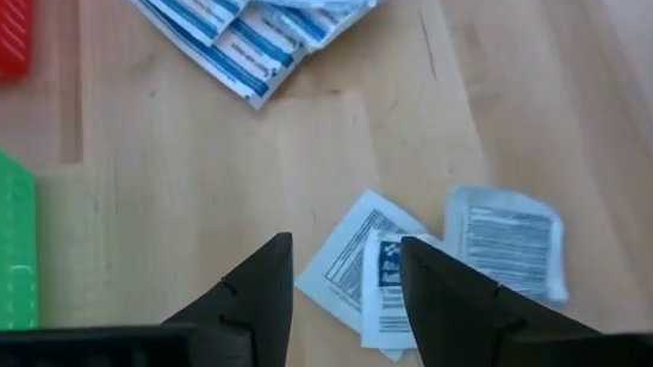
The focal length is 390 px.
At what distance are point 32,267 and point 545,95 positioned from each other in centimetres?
23.6

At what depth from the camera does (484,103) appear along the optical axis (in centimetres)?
17.9

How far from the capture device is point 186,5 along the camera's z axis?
17.2cm

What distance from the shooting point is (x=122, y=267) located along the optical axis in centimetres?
16.2

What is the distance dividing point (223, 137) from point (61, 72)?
0.090m

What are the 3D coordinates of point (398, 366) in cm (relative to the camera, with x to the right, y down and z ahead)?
(2.8, 7.2, 15.2)

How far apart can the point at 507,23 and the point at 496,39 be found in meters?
0.011

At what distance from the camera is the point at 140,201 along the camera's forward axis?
169 millimetres

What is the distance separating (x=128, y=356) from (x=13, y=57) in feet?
0.672

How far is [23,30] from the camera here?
0.183 metres

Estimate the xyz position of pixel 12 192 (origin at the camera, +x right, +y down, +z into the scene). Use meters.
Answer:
(-0.126, 0.004, 0.149)

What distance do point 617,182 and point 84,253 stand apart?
0.234 meters

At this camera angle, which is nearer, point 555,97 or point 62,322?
point 62,322

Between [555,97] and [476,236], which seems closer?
[476,236]

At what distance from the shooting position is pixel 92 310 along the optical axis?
6.24 inches

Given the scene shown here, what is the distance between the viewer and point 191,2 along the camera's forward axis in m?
0.173

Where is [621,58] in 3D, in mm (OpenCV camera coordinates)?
(138, -58, 183)

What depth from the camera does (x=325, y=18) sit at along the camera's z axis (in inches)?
6.78

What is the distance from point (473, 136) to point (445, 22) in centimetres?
6.0

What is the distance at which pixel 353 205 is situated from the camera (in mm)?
167
